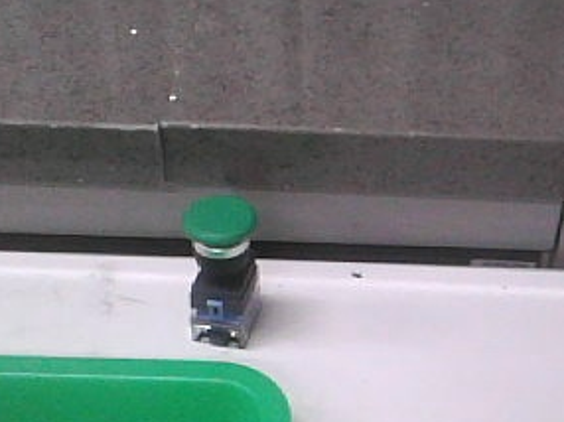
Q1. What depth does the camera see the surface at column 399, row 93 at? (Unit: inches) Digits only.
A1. 21.8

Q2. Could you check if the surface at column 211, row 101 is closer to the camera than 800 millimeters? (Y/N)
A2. Y

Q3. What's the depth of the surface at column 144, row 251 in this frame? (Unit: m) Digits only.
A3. 0.594

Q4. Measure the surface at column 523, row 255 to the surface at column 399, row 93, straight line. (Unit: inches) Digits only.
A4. 4.9

